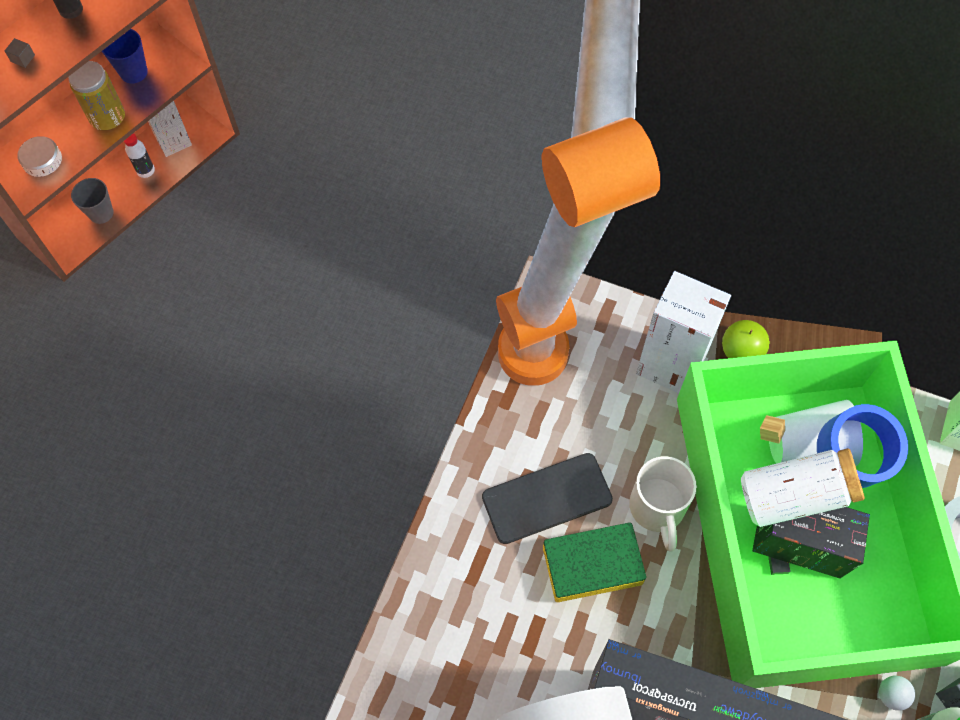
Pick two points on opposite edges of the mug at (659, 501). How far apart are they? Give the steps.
Actual span ~ 9.4 cm
Edges: (650, 529), (675, 459)
Apparent span = sqrt((675 - 650)**2 + (529 - 459)**2) = 74 px
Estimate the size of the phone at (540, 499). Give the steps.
Actual span ~ 15.5 cm
Edges: (490, 518), (603, 477)
Apparent span = sqrt((603 - 490)**2 + (518 - 477)**2) = 120 px
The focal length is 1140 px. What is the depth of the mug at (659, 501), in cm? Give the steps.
Depth = focal length * actual span / apparent span = 1140 * 9.4 / 74 = 144.8 cm
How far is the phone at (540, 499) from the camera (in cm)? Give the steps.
Depth = focal length * actual span / apparent span = 1140 * 15.5 / 120 = 147.2 cm
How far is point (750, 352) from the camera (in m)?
1.496
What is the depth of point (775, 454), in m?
1.454
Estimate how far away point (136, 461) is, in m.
2.462
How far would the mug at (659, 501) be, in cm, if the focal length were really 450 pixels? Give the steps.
Depth = focal length * actual span / apparent span = 450 * 9.4 / 74 = 57.2 cm
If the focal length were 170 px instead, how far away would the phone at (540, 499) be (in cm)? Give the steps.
Depth = focal length * actual span / apparent span = 170 * 15.5 / 120 = 22.0 cm
